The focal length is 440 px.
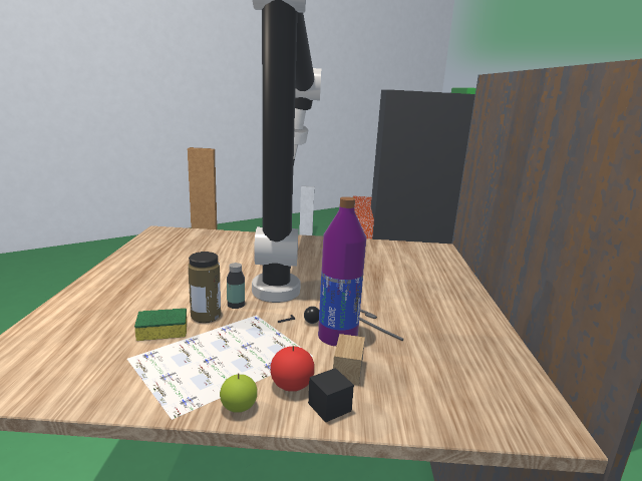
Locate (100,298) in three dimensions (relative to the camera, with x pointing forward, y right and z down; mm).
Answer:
(1087, -541, 142)

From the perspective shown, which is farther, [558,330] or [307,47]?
[307,47]

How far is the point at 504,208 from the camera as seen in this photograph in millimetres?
1150

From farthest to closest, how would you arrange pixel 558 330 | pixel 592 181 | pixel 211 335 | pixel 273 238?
pixel 273 238
pixel 211 335
pixel 558 330
pixel 592 181

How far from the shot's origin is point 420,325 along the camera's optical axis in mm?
1039

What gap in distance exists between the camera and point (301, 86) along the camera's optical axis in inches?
51.80

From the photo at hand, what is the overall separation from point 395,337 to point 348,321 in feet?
0.43

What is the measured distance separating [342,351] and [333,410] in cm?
12.4

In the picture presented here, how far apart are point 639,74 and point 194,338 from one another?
0.92 metres

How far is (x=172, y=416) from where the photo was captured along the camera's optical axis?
2.353ft

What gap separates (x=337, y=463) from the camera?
1723mm

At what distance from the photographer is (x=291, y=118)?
97.6cm

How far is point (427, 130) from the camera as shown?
8.074 ft

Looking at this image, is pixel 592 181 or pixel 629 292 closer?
pixel 629 292

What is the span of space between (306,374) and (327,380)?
0.04 metres

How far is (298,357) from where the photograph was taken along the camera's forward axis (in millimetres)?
769

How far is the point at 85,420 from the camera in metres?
0.70

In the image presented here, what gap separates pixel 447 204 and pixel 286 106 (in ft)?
6.01

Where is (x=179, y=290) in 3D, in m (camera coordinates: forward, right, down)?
(1.150, -0.369, 0.129)

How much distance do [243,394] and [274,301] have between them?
407 mm

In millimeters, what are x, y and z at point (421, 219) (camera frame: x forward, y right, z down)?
(2629, 599, -122)

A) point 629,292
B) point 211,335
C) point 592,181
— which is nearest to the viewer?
point 629,292

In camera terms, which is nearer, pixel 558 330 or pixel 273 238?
pixel 558 330
